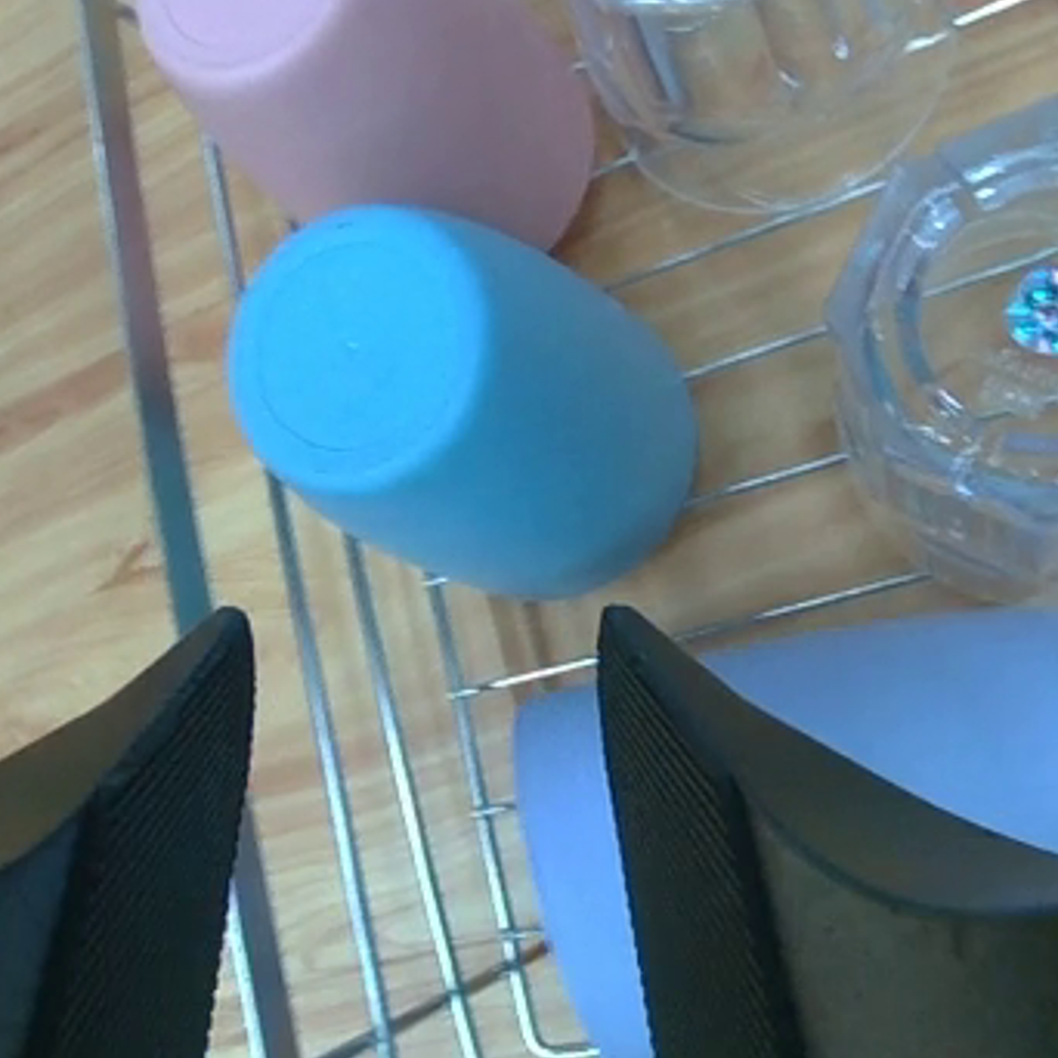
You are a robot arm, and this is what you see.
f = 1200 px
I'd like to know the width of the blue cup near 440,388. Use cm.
Approximately 6.1 centimeters.
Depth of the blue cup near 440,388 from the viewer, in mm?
Approximately 198 millimeters.
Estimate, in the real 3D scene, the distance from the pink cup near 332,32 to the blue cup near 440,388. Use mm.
Approximately 72 millimeters.
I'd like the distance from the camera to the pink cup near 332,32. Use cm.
Approximately 21.8 centimeters.
